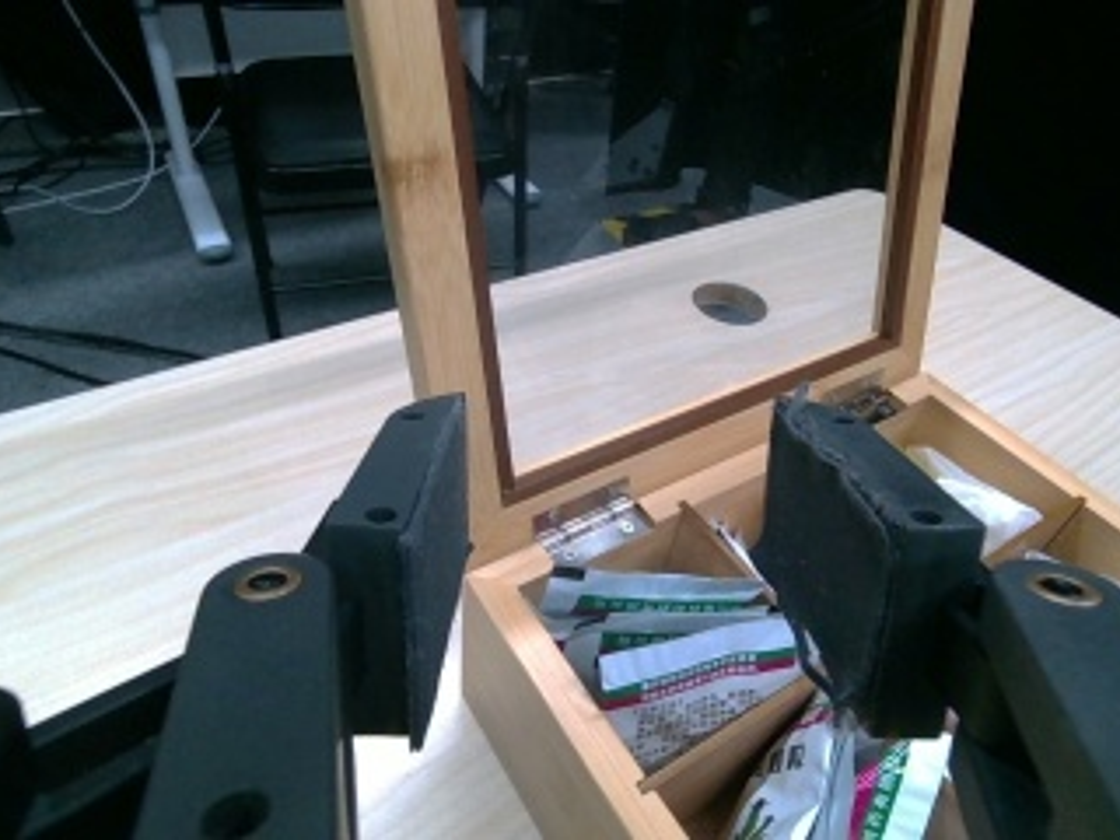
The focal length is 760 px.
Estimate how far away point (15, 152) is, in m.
1.850
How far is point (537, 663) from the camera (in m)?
0.214
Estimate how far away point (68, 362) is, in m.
1.328
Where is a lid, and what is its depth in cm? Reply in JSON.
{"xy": [610, 369], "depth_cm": 25.2}
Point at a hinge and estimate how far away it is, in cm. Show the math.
Pixel: (600, 519)
Opposite edges: (578, 499), (605, 552)
Apparent size = √((605 - 578)² + (552 - 499)²) = 59 px
Physical size ≈ 1.9 cm
Distance from the camera = focal length × physical size / apparent size = 760 × 1.9 / 59 = 24.5 cm
